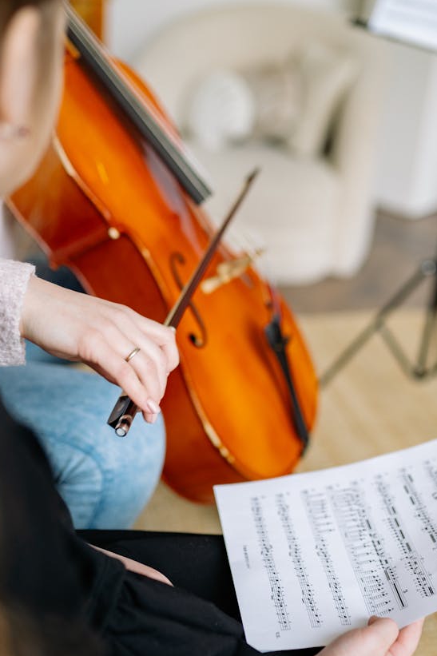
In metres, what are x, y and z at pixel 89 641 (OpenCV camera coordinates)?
(-0.08, 0.20, 0.49)

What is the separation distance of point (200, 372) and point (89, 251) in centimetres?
27

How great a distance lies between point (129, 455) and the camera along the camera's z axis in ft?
3.46

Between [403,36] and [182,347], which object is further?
[403,36]

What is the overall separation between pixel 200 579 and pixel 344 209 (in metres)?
1.89

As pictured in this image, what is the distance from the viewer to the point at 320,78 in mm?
2551

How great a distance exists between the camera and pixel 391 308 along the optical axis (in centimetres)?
188

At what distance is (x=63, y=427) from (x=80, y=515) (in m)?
0.12

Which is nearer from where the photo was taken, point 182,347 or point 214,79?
point 182,347

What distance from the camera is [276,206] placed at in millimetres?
2350

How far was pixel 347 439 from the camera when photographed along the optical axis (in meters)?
1.72

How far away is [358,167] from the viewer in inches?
98.6

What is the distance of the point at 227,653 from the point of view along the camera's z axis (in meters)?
0.67

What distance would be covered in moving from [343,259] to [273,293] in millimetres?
1347

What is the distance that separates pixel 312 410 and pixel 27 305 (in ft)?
1.98

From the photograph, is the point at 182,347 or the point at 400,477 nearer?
the point at 400,477

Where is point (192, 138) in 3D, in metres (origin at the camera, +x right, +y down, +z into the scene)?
(-0.09, -0.63, 2.59)

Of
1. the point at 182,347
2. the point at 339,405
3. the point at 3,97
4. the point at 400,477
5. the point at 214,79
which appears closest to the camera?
the point at 3,97

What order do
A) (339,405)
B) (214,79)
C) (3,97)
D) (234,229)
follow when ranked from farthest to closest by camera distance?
(214,79)
(339,405)
(234,229)
(3,97)

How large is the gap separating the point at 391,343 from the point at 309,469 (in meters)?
0.61

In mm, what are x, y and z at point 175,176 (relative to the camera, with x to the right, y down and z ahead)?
(-70, -248, 1276)

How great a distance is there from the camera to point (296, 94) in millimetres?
2624

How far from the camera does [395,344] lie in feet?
6.90
